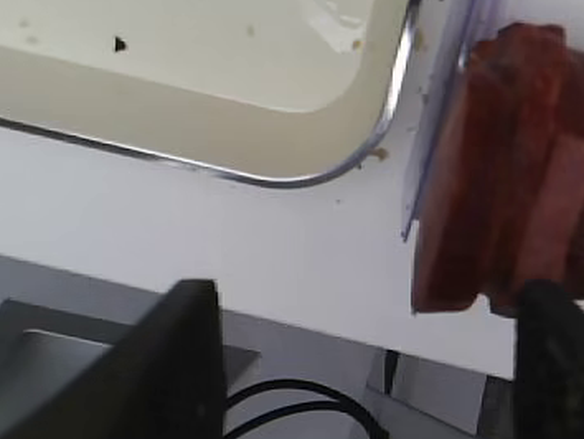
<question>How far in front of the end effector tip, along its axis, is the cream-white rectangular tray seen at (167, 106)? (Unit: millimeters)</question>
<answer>104 mm</answer>
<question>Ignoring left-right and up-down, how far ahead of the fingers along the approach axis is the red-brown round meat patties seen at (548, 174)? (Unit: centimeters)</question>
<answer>4.3 cm</answer>
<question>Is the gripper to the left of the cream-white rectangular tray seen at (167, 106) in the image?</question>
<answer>No</answer>
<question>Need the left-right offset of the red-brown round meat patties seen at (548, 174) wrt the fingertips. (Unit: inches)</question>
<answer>1.4 in right</answer>
